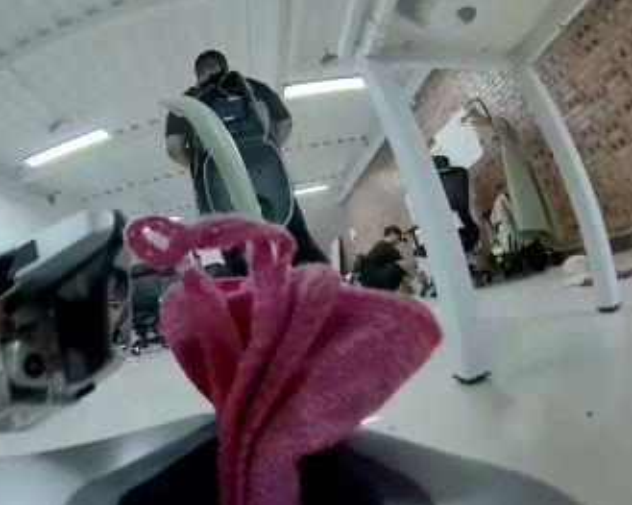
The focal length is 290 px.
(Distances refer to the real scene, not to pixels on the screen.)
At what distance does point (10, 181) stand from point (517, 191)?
235.48 inches

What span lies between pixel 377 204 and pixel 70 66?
508.3 cm

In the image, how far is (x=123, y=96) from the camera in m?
2.742

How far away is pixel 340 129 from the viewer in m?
4.974

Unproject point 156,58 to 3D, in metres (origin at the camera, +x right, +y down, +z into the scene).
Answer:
(-1.569, -2.101, 2.463)

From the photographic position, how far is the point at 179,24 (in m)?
2.194

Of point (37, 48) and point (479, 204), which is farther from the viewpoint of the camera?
point (479, 204)

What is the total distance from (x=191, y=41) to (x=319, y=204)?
15.536ft

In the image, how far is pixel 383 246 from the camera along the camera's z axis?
366.7cm

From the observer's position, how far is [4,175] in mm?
2669

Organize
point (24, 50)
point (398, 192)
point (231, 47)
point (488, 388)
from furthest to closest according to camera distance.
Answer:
point (398, 192)
point (231, 47)
point (24, 50)
point (488, 388)

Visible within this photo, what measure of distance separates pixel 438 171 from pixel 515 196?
646mm

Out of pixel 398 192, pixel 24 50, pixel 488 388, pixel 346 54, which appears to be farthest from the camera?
pixel 398 192

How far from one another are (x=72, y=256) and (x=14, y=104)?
398.4cm

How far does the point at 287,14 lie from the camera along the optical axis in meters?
2.518

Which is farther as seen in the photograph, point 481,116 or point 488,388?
point 481,116

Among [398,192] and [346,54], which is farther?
[398,192]

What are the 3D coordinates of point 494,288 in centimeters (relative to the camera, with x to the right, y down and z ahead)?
(130.9, 24.6, 203.3)

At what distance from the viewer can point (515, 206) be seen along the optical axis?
6.763 feet

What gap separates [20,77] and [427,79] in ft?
15.056

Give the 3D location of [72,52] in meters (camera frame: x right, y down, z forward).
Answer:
(-2.217, -2.025, 1.887)

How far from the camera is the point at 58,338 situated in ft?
0.511

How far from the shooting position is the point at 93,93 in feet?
8.116
